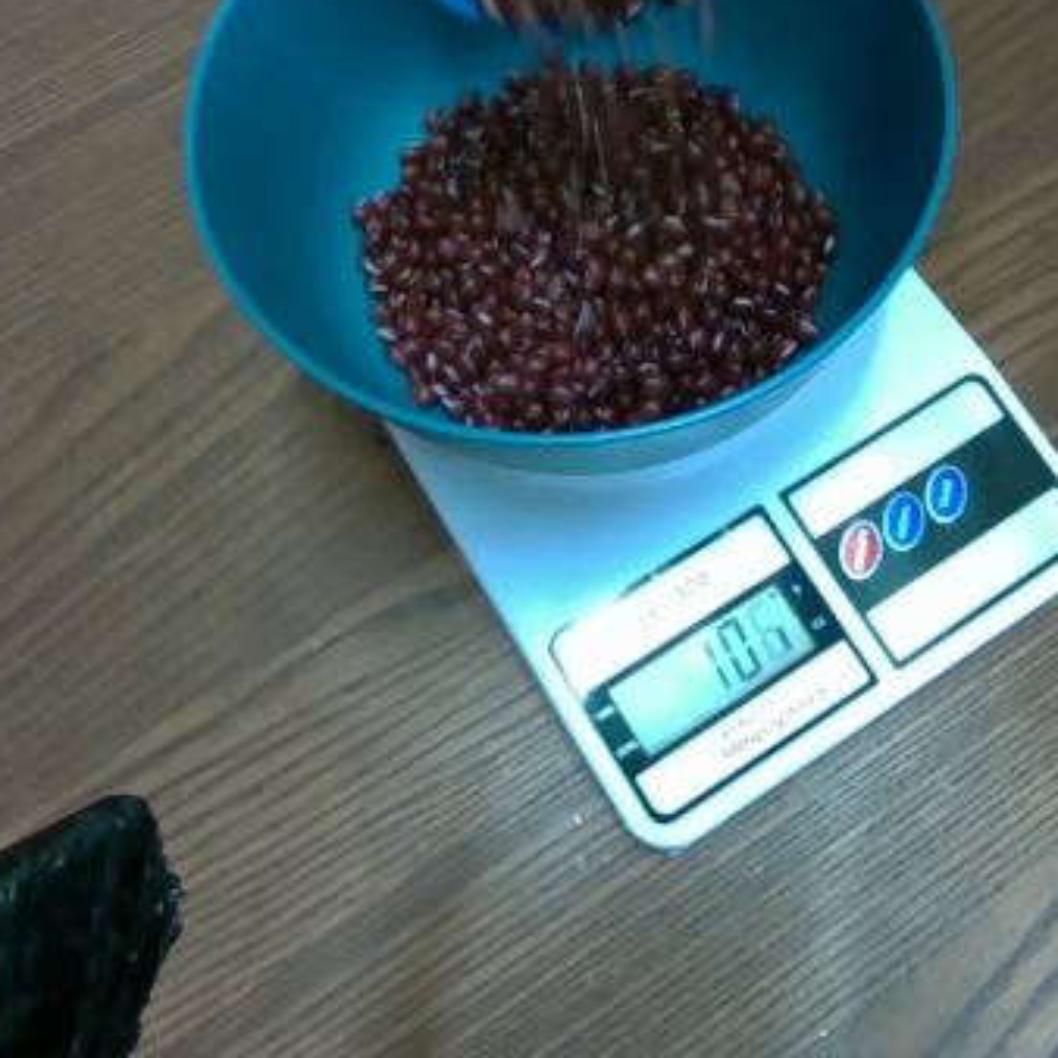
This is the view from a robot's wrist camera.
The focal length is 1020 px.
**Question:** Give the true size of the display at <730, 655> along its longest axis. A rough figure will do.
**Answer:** 2 in

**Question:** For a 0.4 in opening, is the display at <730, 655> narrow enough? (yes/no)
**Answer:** No

